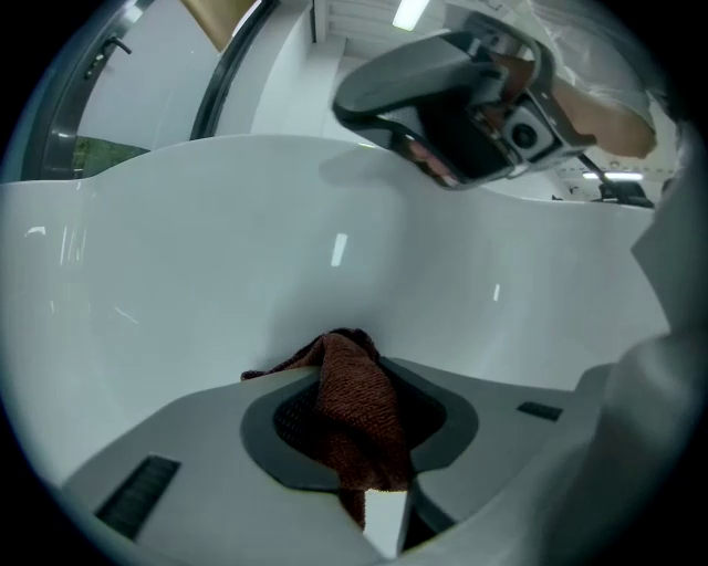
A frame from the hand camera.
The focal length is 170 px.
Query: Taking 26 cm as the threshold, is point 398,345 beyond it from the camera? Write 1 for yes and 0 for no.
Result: 0
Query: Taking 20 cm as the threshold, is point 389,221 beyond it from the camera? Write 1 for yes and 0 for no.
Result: 0
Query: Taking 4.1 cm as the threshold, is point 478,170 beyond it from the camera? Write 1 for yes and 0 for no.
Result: 1
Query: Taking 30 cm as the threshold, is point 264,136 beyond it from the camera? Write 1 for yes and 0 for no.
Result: 0
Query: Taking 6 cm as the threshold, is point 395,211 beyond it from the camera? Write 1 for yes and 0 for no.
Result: 1
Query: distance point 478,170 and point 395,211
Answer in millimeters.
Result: That's roughly 76 mm.
